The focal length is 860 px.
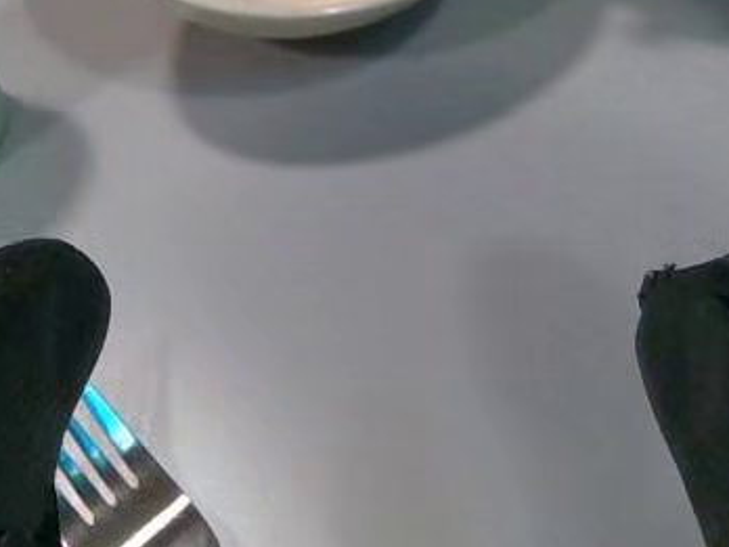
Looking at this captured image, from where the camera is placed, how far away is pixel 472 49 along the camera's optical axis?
0.913 ft

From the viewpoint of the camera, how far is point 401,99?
0.870ft

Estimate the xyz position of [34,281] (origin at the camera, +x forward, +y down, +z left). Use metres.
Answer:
(0.079, 0.001, 0.031)

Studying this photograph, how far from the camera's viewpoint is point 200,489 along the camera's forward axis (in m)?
0.187

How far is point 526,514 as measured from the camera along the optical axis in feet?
0.589

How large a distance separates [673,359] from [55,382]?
65 mm

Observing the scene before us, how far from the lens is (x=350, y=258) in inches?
8.94

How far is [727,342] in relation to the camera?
8.5 centimetres

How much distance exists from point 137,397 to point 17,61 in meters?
0.156

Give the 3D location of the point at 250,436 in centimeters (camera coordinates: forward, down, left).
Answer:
(19.5, 3.7, 2.6)

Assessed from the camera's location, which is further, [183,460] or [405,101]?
[405,101]

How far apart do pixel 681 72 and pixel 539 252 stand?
0.088 metres

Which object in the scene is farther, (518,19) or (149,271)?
(518,19)

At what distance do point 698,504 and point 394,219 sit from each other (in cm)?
14.8

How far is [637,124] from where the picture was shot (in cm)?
25.2

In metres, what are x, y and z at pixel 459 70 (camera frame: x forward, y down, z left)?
(0.273, -0.065, -0.030)

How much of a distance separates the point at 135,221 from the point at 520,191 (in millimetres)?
109

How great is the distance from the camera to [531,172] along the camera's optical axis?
242 millimetres

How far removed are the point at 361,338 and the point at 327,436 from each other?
0.028 metres

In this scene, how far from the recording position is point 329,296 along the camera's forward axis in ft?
0.719
